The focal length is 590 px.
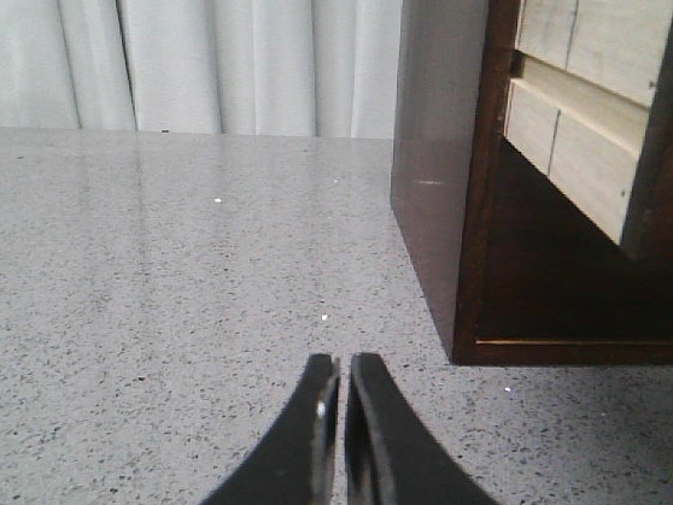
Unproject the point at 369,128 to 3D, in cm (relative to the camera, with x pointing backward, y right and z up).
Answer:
(-75.1, 4.2, 15.9)

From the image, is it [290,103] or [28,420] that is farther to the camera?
[290,103]

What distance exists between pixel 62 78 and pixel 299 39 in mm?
294

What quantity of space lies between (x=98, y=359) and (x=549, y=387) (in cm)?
21.8

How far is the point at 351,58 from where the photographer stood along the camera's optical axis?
72.0 cm

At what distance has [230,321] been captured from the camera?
1.096ft

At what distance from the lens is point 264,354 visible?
0.999 feet

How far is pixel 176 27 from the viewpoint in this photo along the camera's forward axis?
27.22 inches

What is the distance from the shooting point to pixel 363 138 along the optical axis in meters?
0.75

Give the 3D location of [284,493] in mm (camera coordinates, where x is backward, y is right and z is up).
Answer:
(-70, -6, -28)

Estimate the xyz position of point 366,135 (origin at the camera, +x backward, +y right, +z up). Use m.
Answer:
(-0.753, 0.038, 0.150)

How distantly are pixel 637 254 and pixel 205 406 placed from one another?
192 mm

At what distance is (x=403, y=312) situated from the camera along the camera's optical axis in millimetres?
347

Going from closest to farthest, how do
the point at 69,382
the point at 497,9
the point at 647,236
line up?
the point at 647,236
the point at 497,9
the point at 69,382

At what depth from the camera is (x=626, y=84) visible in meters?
0.15

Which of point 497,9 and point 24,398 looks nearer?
point 497,9

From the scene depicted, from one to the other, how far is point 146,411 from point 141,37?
55.9 cm

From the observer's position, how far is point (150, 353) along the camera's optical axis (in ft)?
1.00

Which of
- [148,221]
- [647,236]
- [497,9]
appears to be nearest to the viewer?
[647,236]

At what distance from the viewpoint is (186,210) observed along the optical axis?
19.50 inches

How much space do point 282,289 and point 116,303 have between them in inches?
3.80

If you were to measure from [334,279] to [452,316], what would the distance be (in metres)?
0.11

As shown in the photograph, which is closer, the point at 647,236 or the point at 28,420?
the point at 647,236
